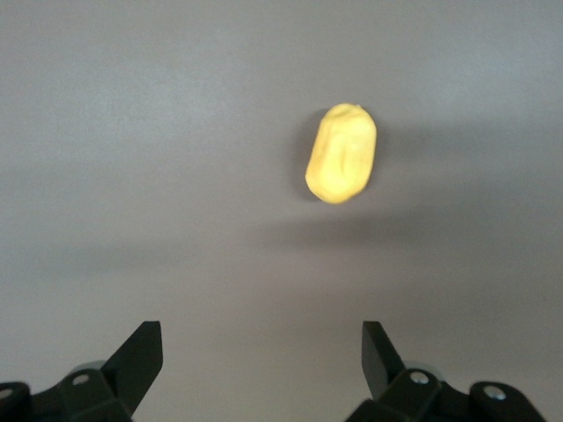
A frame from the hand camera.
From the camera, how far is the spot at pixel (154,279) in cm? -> About 37.5 centimeters
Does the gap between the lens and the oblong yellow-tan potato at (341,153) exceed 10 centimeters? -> Yes
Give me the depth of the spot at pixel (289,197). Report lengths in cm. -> About 35.2 centimeters
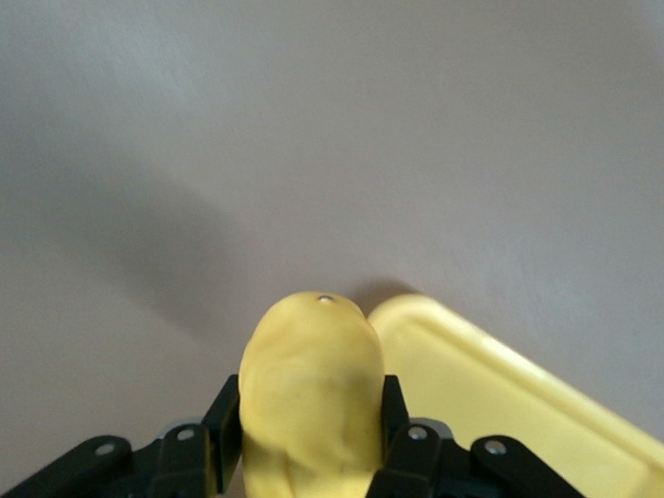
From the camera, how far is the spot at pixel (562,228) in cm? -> About 32.3 centimeters
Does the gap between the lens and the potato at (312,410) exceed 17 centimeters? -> No
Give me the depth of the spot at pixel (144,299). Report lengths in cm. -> About 30.9 centimeters
